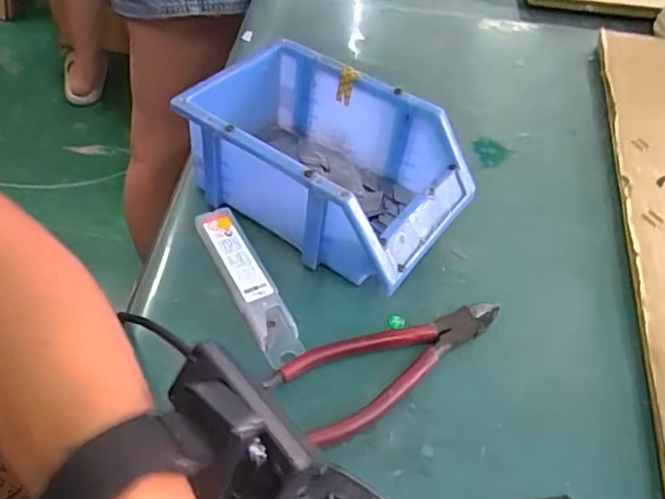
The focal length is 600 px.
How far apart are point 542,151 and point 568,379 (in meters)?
0.21

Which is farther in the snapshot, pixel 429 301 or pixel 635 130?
pixel 635 130

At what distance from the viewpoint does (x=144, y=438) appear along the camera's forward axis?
0.20 metres

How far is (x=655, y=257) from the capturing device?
42.2cm

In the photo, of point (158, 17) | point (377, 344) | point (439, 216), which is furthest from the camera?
point (158, 17)

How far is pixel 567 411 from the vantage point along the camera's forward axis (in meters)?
0.34

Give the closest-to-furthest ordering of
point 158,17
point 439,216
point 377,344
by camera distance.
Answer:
point 377,344 → point 439,216 → point 158,17

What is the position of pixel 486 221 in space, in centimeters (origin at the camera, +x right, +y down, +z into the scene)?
(11.4, -2.1, 45.0)

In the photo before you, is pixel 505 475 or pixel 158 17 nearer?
pixel 505 475

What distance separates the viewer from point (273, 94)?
47.6 centimetres

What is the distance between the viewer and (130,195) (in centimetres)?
92.3

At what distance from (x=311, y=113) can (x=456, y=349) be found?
0.714 feet

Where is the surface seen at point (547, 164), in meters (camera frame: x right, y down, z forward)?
(0.171, -0.068, 0.485)

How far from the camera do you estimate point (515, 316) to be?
381 mm

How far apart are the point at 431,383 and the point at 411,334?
31 millimetres

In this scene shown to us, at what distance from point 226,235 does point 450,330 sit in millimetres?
157

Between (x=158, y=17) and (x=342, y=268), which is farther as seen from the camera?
(x=158, y=17)

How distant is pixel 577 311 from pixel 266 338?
0.20 metres

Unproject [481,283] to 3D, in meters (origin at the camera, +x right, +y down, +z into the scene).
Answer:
(0.098, 0.022, 0.402)

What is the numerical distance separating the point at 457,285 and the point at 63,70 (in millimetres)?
1651

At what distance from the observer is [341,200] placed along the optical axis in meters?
0.34

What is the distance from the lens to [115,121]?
162.5cm

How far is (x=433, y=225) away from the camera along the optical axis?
1.292ft
